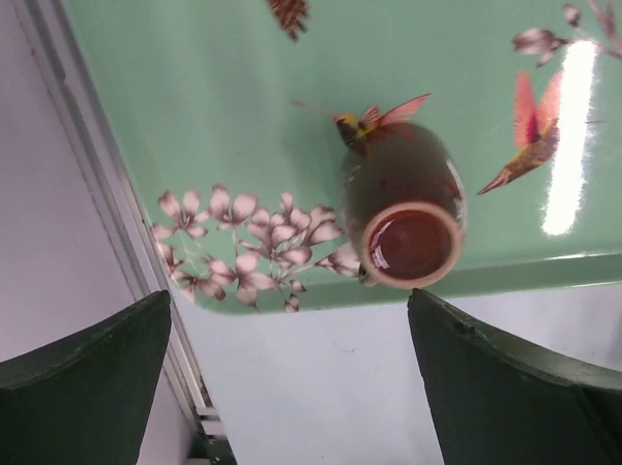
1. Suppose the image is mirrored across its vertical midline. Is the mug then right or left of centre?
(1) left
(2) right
1
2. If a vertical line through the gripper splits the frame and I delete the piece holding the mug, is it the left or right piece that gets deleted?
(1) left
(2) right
2
